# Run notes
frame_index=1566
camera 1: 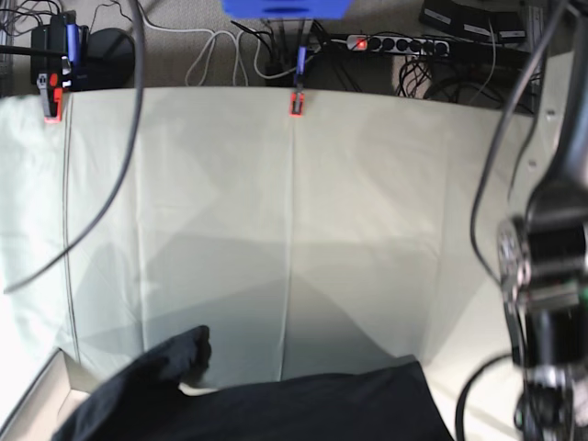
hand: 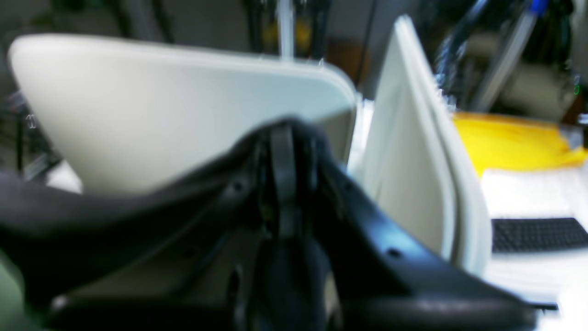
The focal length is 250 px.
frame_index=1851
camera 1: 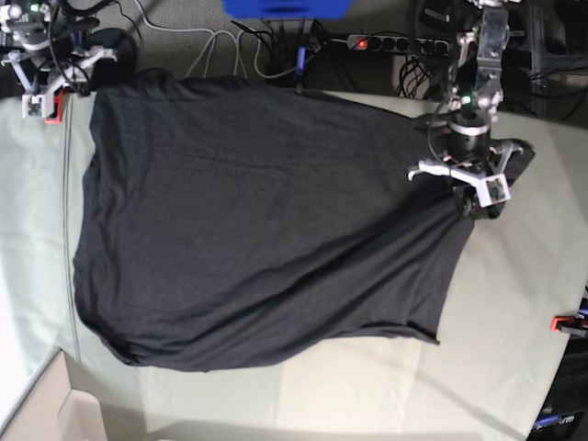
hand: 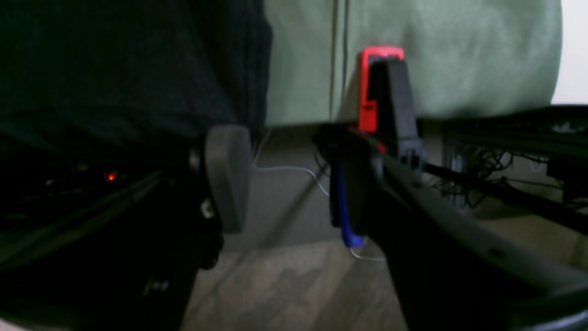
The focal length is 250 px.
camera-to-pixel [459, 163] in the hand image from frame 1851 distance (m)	0.851
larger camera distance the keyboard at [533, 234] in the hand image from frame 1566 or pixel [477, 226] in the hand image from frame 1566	keyboard at [533, 234] in the hand image from frame 1566
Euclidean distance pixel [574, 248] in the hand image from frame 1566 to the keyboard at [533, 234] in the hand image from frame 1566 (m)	0.098
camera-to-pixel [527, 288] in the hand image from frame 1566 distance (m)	0.578
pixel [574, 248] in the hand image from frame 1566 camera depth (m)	0.651
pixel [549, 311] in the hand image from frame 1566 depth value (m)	0.541
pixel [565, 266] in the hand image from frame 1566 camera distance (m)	0.624
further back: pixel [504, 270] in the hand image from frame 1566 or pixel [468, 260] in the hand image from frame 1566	pixel [504, 270] in the hand image from frame 1566
